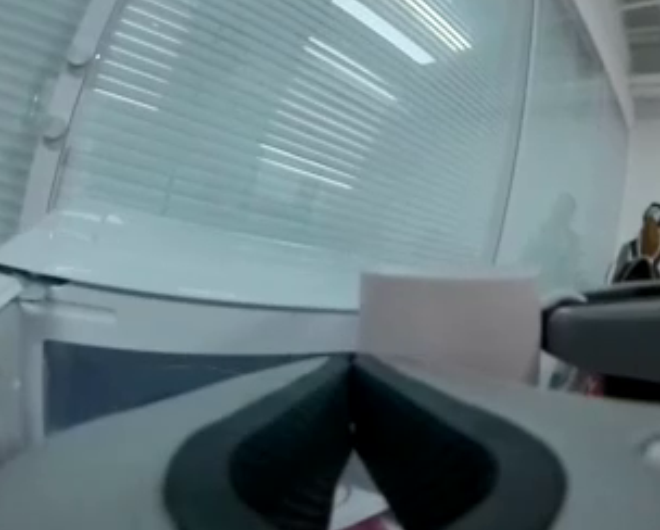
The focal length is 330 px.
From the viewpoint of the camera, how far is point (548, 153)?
1.217 m

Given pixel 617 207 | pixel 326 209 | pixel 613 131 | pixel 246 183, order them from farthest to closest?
pixel 617 207
pixel 613 131
pixel 326 209
pixel 246 183

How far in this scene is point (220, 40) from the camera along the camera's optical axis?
0.432 meters

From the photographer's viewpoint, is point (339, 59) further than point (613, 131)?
No

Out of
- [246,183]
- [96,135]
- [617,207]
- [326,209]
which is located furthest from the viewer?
[617,207]

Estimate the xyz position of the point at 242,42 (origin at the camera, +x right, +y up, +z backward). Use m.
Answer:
(-0.150, 0.365, -0.453)

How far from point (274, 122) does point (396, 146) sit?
12.13 inches

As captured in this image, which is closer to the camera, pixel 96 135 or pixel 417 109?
pixel 96 135

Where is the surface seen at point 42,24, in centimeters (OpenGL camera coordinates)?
(-39.5, 30.0, -27.7)

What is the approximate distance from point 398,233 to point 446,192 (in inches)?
8.18

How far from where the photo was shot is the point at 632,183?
243.4 cm

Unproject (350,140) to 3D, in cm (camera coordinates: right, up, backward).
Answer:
(4.2, 25.1, -62.7)

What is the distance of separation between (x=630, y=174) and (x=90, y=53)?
12.858 feet

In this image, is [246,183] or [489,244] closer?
[246,183]

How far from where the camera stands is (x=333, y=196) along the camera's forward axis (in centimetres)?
63.7

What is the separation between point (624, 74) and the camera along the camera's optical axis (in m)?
1.968

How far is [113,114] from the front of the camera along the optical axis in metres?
0.380

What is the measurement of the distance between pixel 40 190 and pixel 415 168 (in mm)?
744

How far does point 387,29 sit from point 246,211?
0.522 meters

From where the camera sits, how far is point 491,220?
102.8 cm

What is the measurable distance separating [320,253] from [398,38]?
0.528 meters

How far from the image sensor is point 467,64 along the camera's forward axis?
78.9 centimetres

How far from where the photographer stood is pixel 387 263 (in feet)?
2.536
